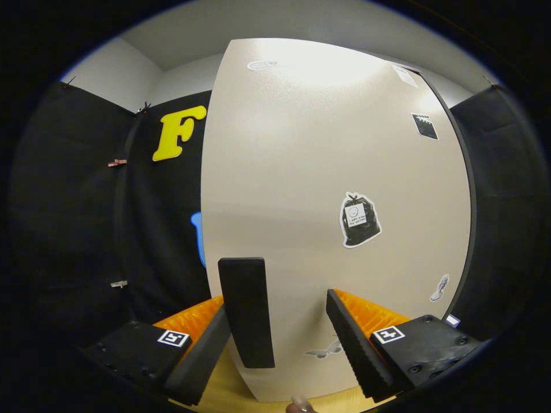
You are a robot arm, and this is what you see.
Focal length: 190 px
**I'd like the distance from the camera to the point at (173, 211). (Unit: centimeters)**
71.6 centimeters

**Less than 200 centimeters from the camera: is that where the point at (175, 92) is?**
Yes

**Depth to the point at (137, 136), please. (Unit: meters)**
0.772 meters

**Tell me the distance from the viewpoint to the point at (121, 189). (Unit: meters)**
0.724 meters

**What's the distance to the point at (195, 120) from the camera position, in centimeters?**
75.1 centimeters

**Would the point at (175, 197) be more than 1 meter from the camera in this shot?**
No

